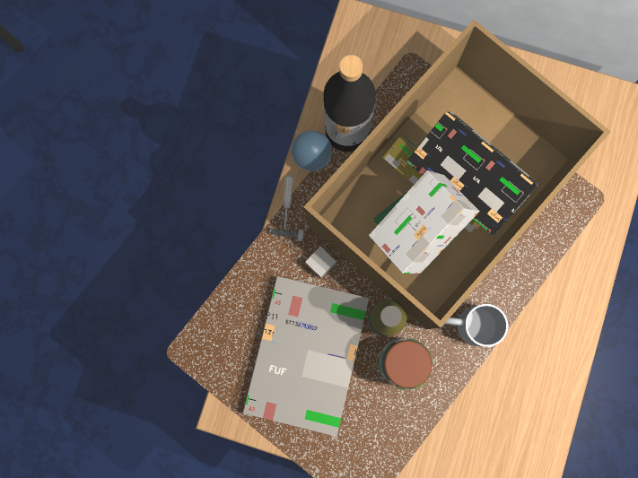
Along the viewing direction, how far away is the mug located at (481,325)? Report lengths in meters.

1.2 m

how far the book located at (306,356) from the bolt located at (289,233)
Report lengths in meters.

0.2 m

Judging from the image, how far is the point at (37,289) from the block located at (320,262)? Report lengths in meters.

1.2 m

